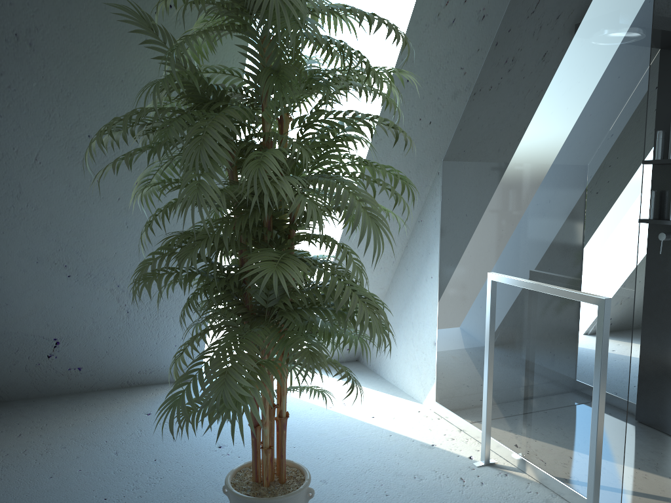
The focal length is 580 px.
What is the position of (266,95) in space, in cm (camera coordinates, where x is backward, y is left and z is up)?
(-175, 21, 47)

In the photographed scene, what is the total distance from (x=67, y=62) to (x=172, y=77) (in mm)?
785

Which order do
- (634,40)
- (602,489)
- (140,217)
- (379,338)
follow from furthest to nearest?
(140,217) > (602,489) > (634,40) > (379,338)

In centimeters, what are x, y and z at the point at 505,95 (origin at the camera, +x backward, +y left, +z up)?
(-255, -75, 68)

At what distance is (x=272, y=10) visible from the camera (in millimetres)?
1296

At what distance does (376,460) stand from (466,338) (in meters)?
0.74

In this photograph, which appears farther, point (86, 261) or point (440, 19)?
point (86, 261)

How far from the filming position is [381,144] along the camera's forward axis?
2.84 meters

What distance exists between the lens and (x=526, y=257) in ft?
8.08

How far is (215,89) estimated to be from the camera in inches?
68.1

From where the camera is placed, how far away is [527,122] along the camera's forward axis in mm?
2432

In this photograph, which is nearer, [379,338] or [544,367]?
[379,338]

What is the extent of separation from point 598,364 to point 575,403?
0.34 metres

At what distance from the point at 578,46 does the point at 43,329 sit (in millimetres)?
2814

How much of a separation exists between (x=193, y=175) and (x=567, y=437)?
177 cm

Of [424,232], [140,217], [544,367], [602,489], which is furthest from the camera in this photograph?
[424,232]

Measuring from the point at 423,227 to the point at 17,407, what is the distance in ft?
8.07

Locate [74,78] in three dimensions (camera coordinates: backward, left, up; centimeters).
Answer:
(-218, 98, 65)

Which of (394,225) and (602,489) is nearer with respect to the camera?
(602,489)

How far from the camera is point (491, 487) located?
2.39 m

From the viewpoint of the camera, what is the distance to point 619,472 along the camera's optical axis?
80.9 inches

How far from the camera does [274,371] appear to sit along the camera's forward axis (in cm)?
156

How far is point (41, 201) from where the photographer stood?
2.49 m
